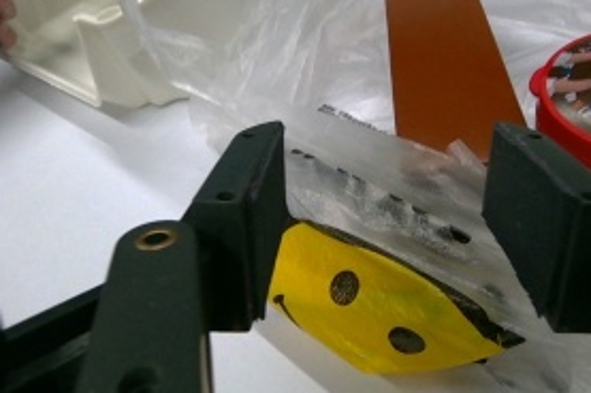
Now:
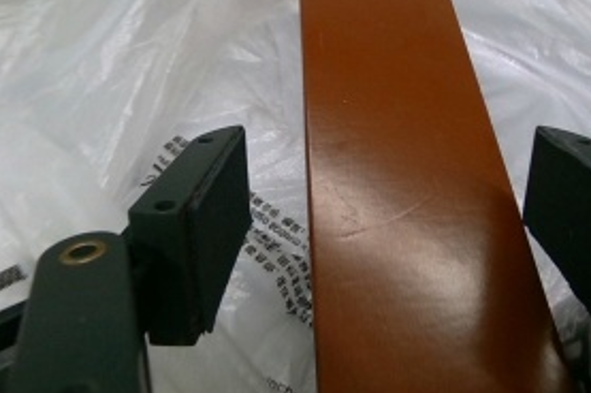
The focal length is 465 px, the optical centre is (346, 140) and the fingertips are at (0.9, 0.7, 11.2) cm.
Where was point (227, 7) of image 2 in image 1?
[344, 28]
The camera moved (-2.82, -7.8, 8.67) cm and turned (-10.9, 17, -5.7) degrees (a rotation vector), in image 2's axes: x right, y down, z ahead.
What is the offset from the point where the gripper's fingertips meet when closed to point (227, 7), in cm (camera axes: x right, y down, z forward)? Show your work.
Same point in image 1: (344, 28)
Lens distortion: small
Corrected for the turn = (344, 28) rotated by (10.9, -17, 5.7) degrees = (214, -86)
Disparity in y = -86 - 7 = -93 px
Pixels from centre = -86 - 140 = -226 px
Depth = (focal length × move down - pixels from centre × move ahead) / disparity = (465 × (-7.8) - (-226) × 8.67) / (-93) = (-3627 - (-1959.42)) / (-93) = -1667.58 / (-93) = 17.9 cm
Right of the camera = (x - centre x) × depth / focal length = (227 - 346) × 17.9 / 465 = -4.6 cm
Down from the camera = (y - centre y) × depth / focal length = (7 - 140) × 17.9 / 465 = -5.1 cm
Offset = (right, down, depth) - fingertips = (-4.6, -5.1, 17.9) - (0.9, 0.7, 11.2) = (-5.5, -5.8, 6.7) cm
Between the fingers? no
